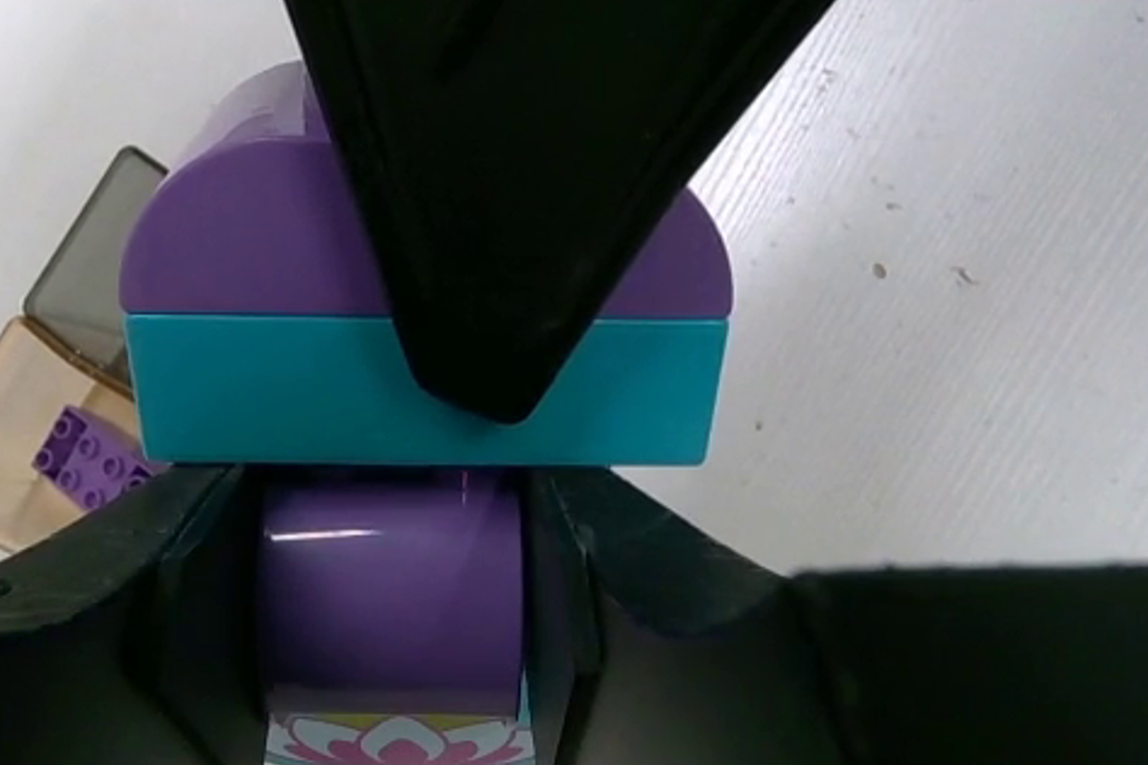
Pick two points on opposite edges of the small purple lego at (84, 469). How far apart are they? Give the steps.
Actual span ≈ 3.4 cm
Endpoints: (65, 492), (119, 430)
Span in the image = √((119 - 65)² + (492 - 430)²) = 82 px
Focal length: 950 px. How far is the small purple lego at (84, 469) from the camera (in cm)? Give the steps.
Distance from the camera = focal length · actual span / span in the image = 950 · 3.4 / 82 = 39.4 cm
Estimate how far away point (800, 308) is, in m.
0.345
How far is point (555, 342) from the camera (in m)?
0.088
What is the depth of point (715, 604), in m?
0.069
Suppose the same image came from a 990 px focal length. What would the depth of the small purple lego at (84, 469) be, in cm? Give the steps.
Distance from the camera = focal length · actual span / span in the image = 990 · 3.4 / 82 = 41.0 cm
